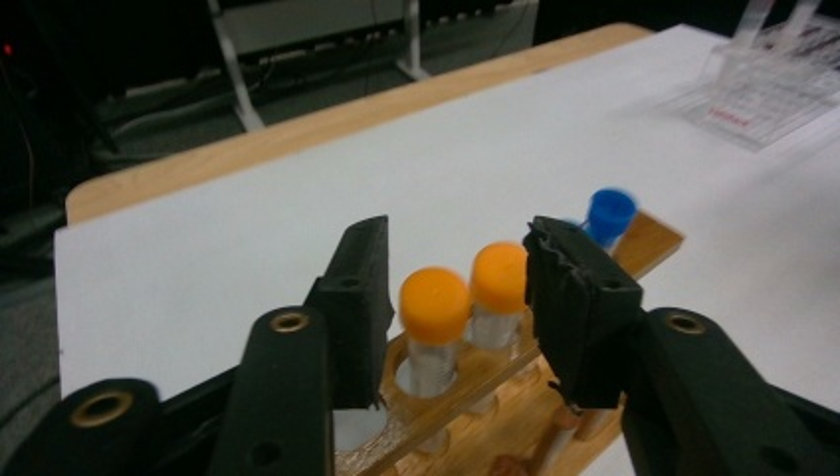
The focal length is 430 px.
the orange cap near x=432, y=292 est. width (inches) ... 0.8
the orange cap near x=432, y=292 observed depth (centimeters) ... 12.3
